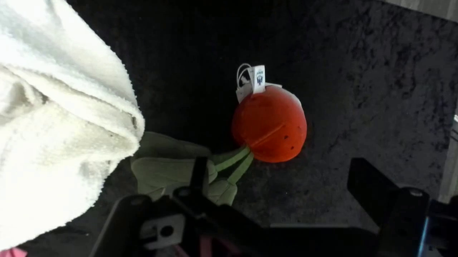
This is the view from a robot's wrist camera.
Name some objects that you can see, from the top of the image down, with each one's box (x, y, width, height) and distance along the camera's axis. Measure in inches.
- white towel: [0, 0, 144, 250], 8.3 in
- red plush radish toy: [232, 64, 75, 99], 9.6 in

